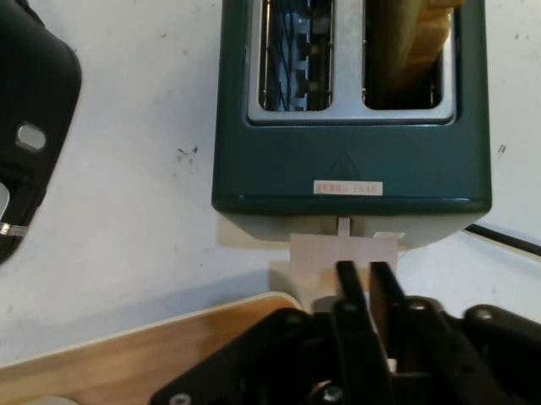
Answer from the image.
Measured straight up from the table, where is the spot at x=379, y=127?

160 mm

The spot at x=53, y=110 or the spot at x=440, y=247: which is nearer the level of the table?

The spot at x=440, y=247

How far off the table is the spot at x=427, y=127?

159 mm

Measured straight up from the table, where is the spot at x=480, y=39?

155 mm

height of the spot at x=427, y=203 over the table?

157 mm

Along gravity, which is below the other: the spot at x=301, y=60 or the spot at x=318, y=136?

The spot at x=301, y=60

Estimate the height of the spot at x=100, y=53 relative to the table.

0 mm

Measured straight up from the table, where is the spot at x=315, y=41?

76 mm

